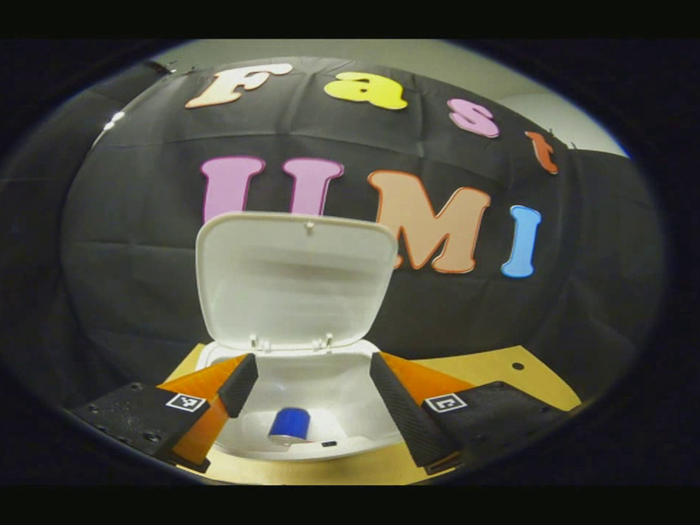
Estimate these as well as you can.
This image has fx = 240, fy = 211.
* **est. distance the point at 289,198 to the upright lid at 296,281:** 0.32 m
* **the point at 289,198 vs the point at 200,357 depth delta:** 0.29 m
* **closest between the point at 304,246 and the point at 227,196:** the point at 304,246
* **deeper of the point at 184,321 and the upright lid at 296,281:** the point at 184,321
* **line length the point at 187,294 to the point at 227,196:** 0.30 m
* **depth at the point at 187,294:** 0.47 m
